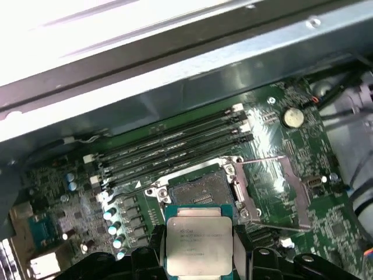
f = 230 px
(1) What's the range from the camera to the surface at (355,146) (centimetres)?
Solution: 25.3 centimeters
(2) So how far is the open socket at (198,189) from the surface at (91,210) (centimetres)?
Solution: 10.8 centimeters
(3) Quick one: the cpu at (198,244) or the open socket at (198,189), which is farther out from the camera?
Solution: the open socket
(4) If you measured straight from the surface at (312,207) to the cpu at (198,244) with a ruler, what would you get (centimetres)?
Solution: 15.0 centimeters
